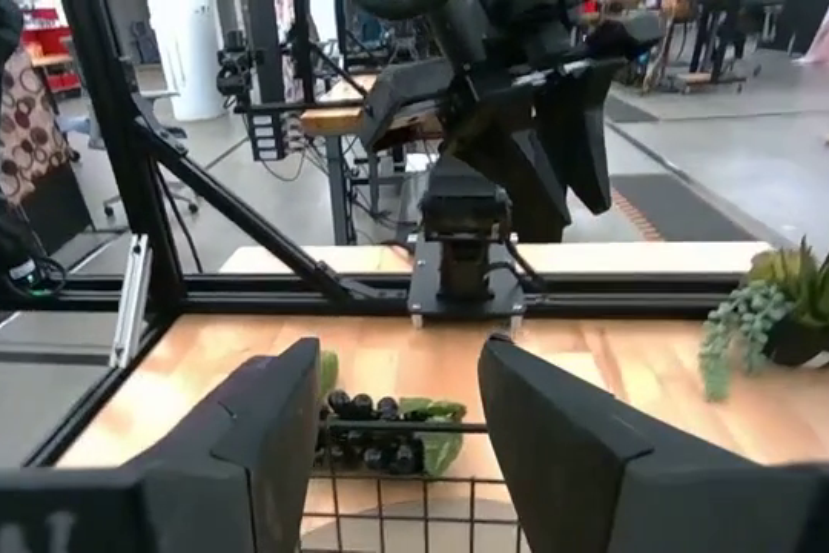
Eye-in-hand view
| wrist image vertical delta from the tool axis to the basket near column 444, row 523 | Down by 22.6 cm. |
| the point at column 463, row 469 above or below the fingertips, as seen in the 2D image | Below. |
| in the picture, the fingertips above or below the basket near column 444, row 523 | Above. |
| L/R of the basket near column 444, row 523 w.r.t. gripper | Right. |
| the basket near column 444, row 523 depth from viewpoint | 34.2 cm. |
